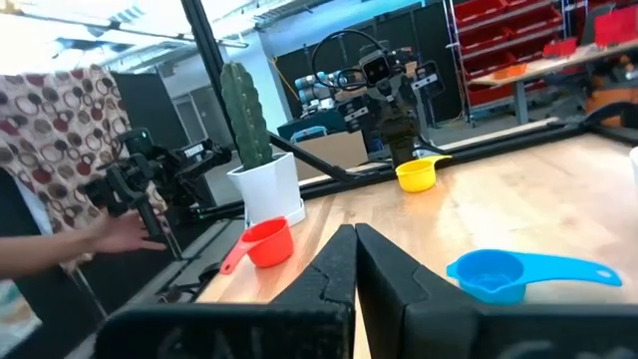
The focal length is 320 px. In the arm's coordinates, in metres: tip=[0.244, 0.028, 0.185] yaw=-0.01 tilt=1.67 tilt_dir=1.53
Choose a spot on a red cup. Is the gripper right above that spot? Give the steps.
Red cup: at (264, 242)
Spot straight below the gripper: below the picture
Offset right in the picture ≈ -0.150 m
Offset up in the picture ≈ 0.370 m
Picture right, in the arm's axes = (cos(yaw), sin(yaw)) = (cos(-0.01), sin(-0.01)) = (1.000, -0.010)
Picture up, in the arm's axes = (-sin(yaw), cos(yaw)) = (0.010, 1.000)
Move = offset right · picture right + offset up · picture up = -0.150 · (1.000, -0.010) + 0.370 · (0.010, 1.000) = (-0.146, 0.371) m
Target = tip + move = (0.244, 0.028) + (-0.146, 0.371) = (0.098, 0.399) m
Distance to move = √((-0.146)² + 0.371²) = 0.399 m
Lined up (within 0.02 m)? 0.399 ≥ 0.02, so no
